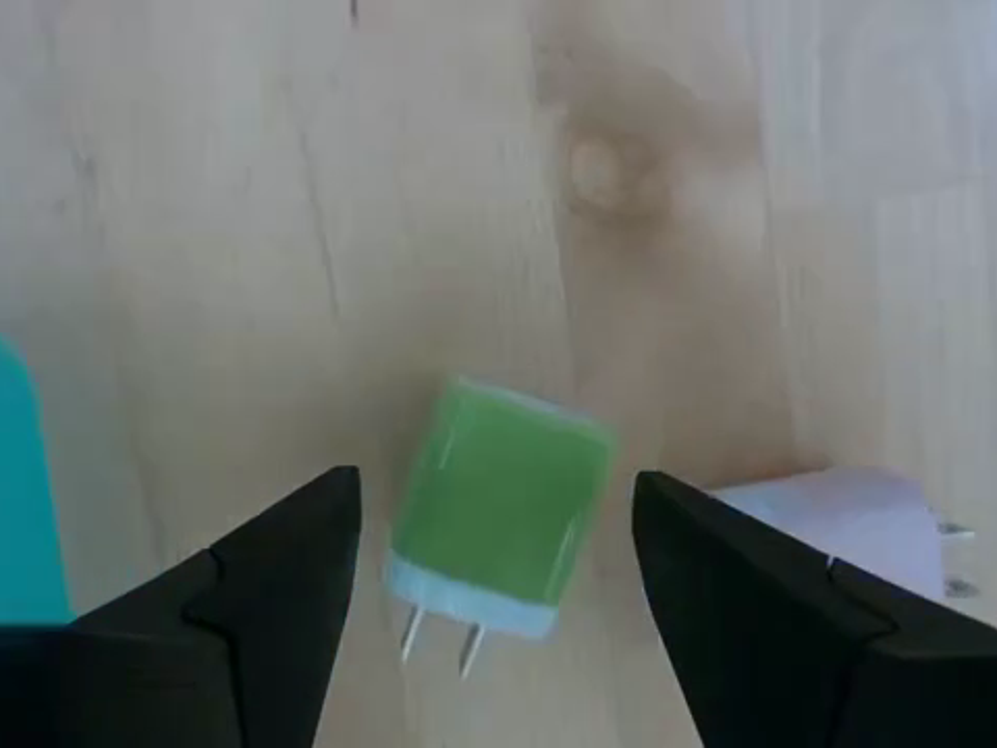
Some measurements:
To reach the white block seen at x=842, y=518, the hand has to go right.
Measured from the fingertips, the green plug block seen at x=501, y=505 is 1.4 cm away.
The camera is separated from the white block seen at x=842, y=518 by 12.6 cm.
Looking through the wrist camera, the vertical separation between the gripper's forward line and the white block seen at x=842, y=518 is 1.2 cm down.
